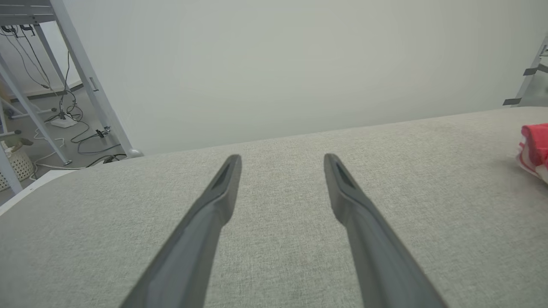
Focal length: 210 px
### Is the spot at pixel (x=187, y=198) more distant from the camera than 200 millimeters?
yes

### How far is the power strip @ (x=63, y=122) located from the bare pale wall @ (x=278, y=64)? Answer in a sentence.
The power strip @ (x=63, y=122) and the bare pale wall @ (x=278, y=64) are 1798 millimeters apart.

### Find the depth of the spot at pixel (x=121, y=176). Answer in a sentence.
Relative to the camera, the spot at pixel (x=121, y=176) sits at a depth of 303 millimeters.

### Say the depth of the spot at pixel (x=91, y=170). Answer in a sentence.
The spot at pixel (x=91, y=170) has a depth from the camera of 344 millimeters.

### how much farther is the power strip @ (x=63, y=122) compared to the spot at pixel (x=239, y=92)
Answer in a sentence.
The extra depth of the power strip @ (x=63, y=122) over the spot at pixel (x=239, y=92) is 908 millimeters.

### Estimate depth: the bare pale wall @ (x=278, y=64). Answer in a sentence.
In camera coordinates, the bare pale wall @ (x=278, y=64) has a depth of 505 millimeters.

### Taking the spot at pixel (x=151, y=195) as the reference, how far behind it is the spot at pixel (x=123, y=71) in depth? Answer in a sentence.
Along the optical axis, the spot at pixel (x=123, y=71) lies beyond the spot at pixel (x=151, y=195) by 231 millimeters.

